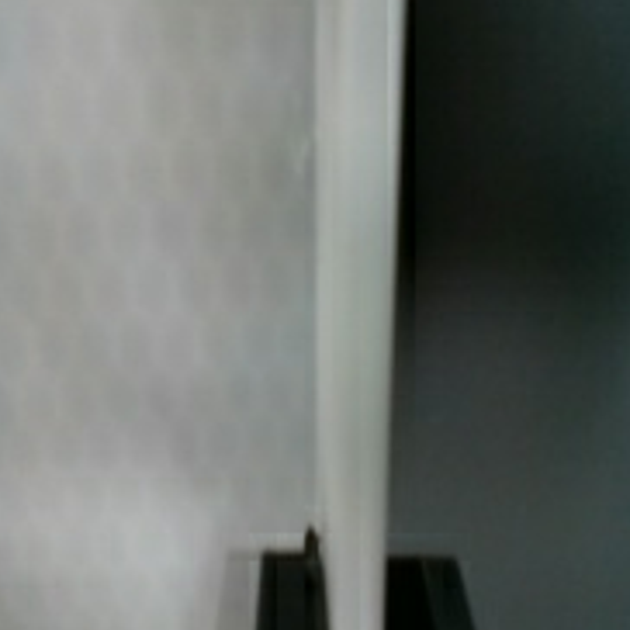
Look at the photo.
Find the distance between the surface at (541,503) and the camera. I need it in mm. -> approximately 153 millimetres
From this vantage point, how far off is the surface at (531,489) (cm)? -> approximately 15.2 centimetres
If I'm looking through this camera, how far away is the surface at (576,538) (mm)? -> approximately 156 millimetres
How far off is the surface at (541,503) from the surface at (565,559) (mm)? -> approximately 14 millimetres
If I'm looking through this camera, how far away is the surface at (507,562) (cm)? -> approximately 15.7 centimetres
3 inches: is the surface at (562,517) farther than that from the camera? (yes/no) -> yes
